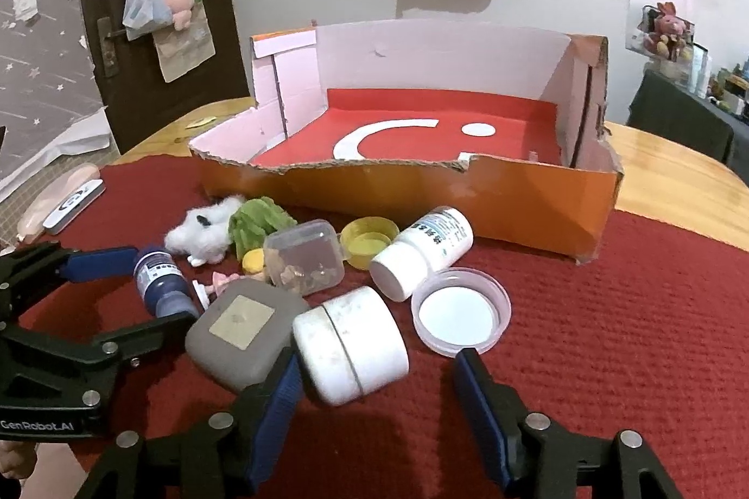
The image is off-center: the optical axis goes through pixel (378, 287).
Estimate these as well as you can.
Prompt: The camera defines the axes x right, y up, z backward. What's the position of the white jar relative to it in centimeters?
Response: (-0.8, -2.3, -10.2)

